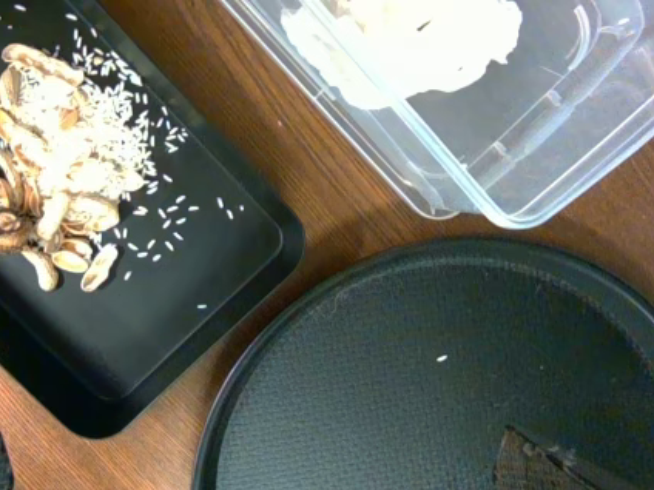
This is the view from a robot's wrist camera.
Is the round black tray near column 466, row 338 less than 71 cm from the gripper's fingertips?
yes

